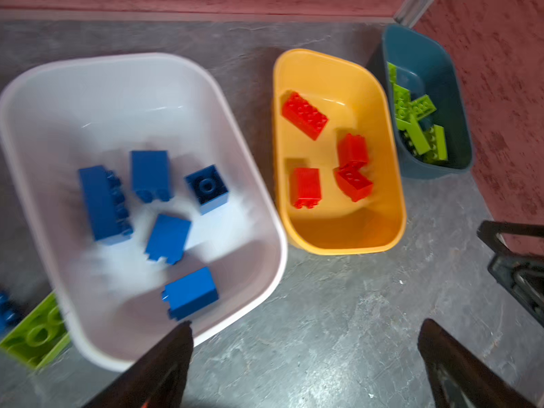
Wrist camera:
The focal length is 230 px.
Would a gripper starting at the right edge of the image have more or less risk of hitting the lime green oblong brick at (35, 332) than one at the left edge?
Less.

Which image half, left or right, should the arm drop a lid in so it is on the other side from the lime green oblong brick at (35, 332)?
Right.

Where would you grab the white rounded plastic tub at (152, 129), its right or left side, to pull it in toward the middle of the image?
Right.

